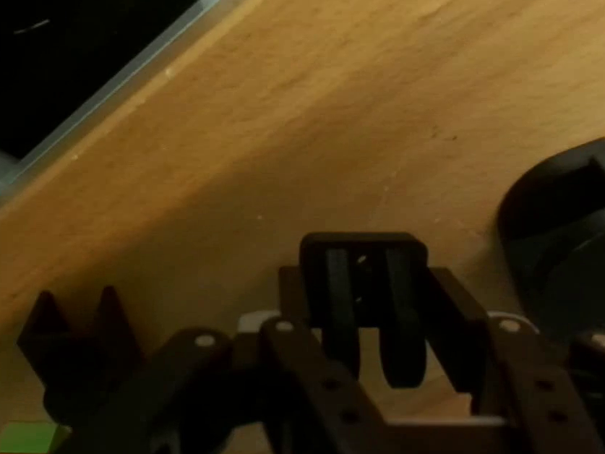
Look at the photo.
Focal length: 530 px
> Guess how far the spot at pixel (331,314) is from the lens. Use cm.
16.0 centimetres
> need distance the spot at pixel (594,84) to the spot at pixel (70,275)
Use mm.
223 millimetres
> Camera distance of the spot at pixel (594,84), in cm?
19.2 centimetres
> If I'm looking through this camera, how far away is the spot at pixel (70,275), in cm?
23.5 centimetres
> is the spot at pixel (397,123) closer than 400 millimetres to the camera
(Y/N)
Y
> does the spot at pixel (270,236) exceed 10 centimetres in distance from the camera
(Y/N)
Y
